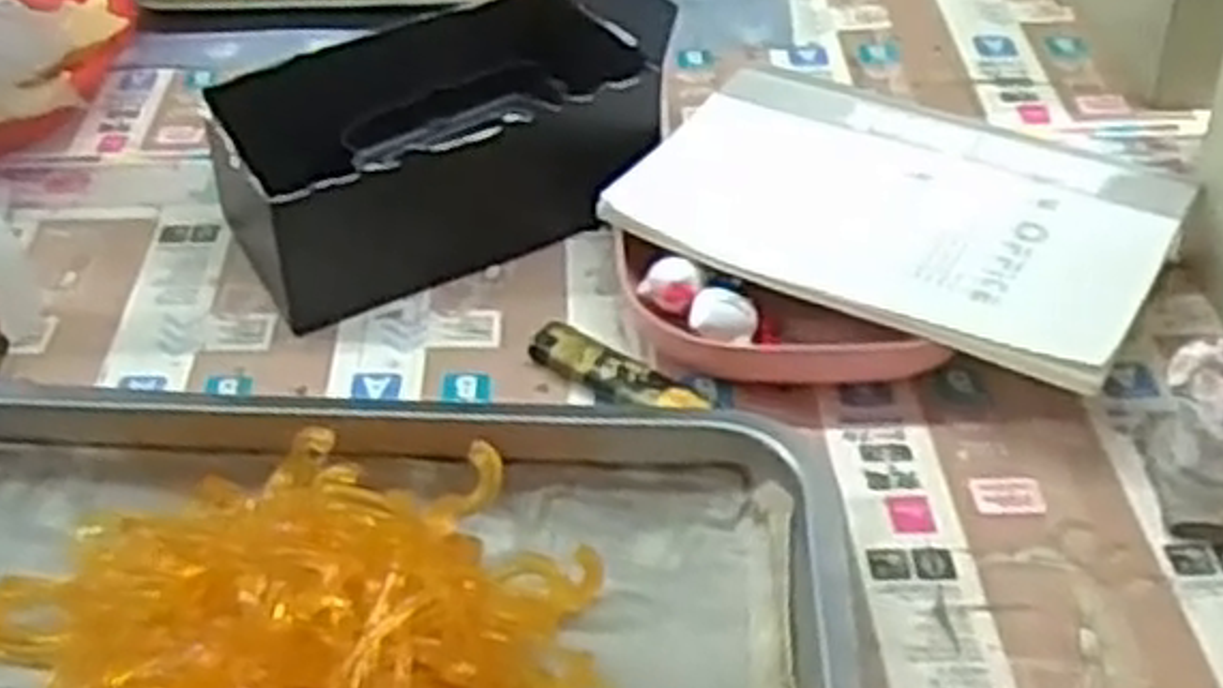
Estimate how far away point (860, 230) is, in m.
0.549
